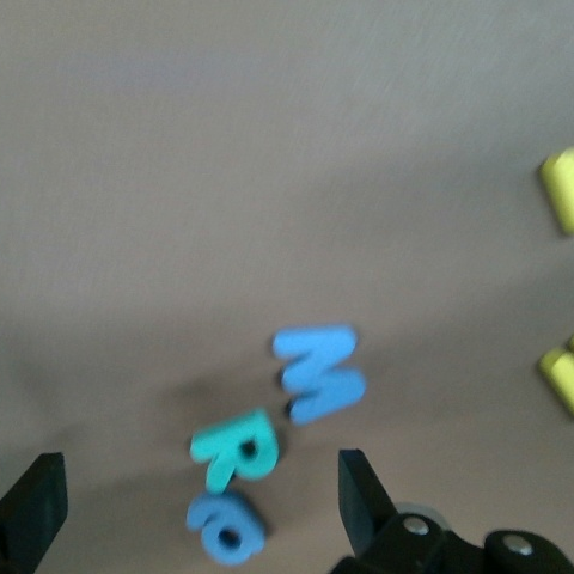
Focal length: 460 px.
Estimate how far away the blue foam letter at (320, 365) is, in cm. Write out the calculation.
True size ≈ 3.7 cm
Edges: (311, 327), (332, 412)
Apparent size = √((332 - 311)² + (412 - 327)²) = 88 px
Depth = focal length × true size / apparent size = 460 × 3.7 / 88 = 19.3 cm
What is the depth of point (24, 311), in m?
0.193
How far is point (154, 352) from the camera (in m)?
0.194
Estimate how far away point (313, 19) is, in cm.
17.0
